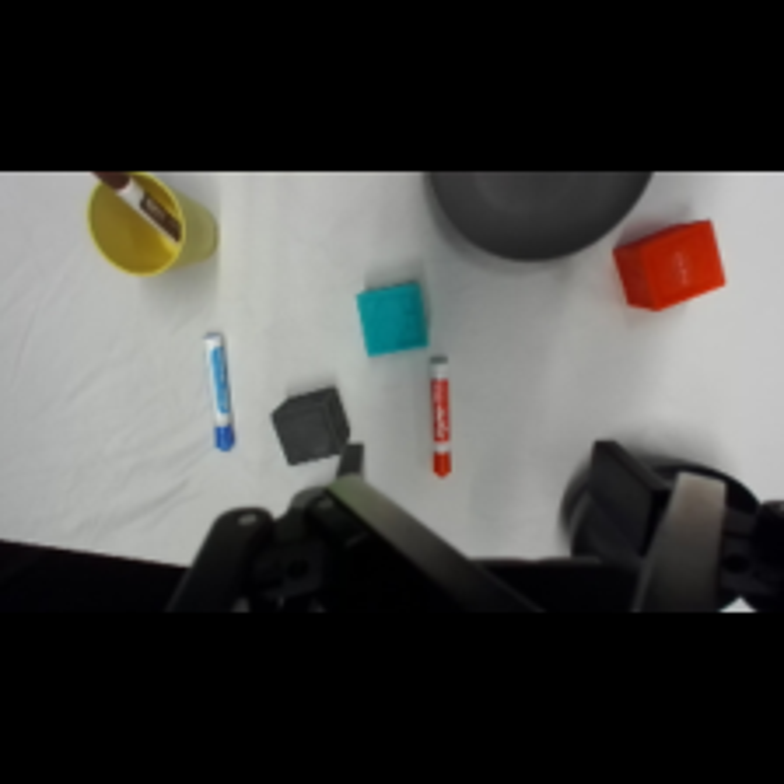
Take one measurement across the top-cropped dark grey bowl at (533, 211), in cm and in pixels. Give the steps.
Real size ≈ 13.9 cm
Opposite edges: (446, 217), (621, 217)
Apparent size = 621 - 446 = 175 px
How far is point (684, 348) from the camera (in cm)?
41.1
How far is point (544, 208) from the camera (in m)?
0.382
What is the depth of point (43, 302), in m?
0.442
